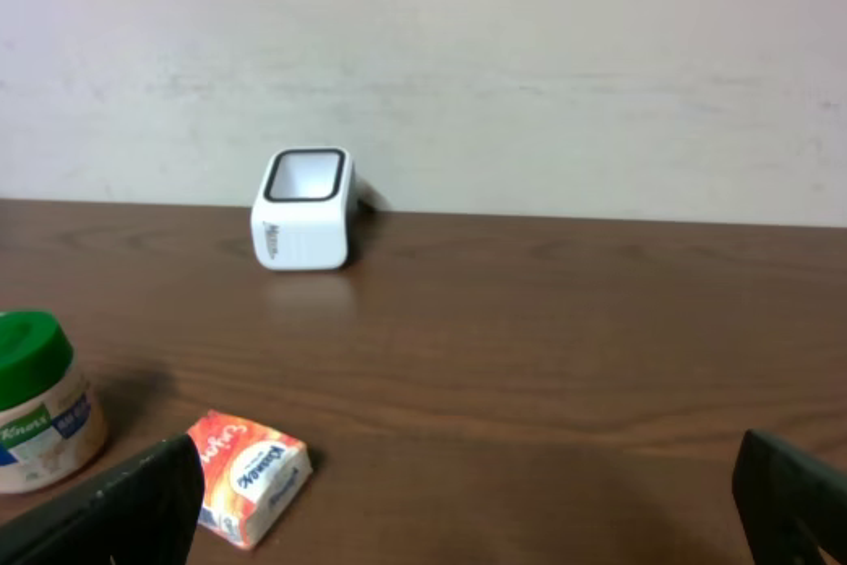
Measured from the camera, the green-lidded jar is 270 millimetres away.
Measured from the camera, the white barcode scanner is 477 millimetres away.
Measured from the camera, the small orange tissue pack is 273 millimetres away.
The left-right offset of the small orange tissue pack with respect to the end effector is 108 millimetres to the left.
